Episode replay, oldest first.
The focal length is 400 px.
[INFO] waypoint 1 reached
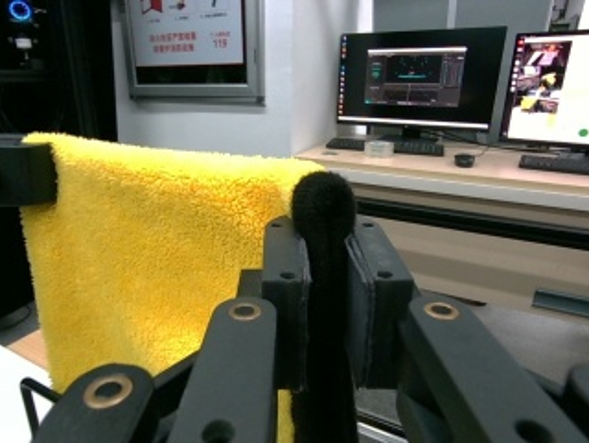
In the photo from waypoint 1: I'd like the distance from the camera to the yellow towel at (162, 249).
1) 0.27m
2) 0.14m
2)
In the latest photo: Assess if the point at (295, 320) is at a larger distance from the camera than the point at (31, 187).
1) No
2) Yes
1)
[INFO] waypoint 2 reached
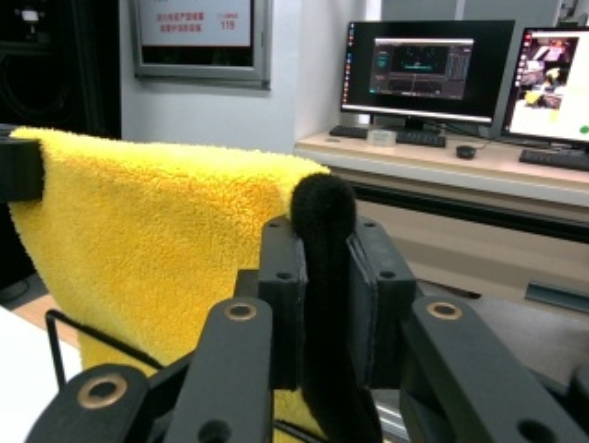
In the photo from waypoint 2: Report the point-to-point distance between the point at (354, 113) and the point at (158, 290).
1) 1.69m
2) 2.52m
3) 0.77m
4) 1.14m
1)
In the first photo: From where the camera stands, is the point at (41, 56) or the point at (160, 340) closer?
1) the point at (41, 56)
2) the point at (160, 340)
2)
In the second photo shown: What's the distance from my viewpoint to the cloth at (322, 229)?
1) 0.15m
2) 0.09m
2)
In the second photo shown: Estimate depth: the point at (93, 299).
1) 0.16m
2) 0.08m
1)
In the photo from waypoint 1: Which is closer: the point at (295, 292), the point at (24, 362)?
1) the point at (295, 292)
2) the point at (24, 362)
1)
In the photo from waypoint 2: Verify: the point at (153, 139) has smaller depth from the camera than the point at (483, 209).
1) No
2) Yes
1)
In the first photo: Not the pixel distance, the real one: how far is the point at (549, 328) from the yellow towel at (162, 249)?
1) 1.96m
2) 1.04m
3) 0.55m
1)
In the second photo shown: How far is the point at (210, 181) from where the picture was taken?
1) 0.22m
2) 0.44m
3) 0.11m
3)
